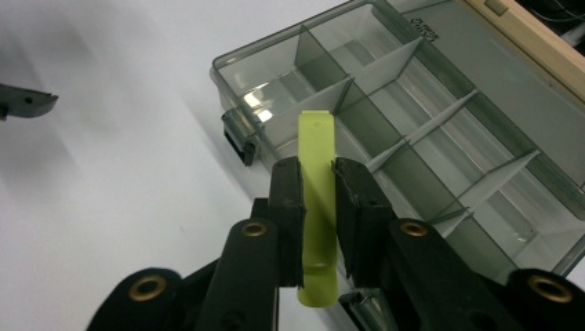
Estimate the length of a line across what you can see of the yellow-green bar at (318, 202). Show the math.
Real size ≈ 6.8 cm
Endpoints: (318, 111), (318, 306)
Size in pixels = 306 - 111 = 195 px
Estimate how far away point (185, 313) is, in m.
0.061
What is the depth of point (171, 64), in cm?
21.5
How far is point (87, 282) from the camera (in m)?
0.156
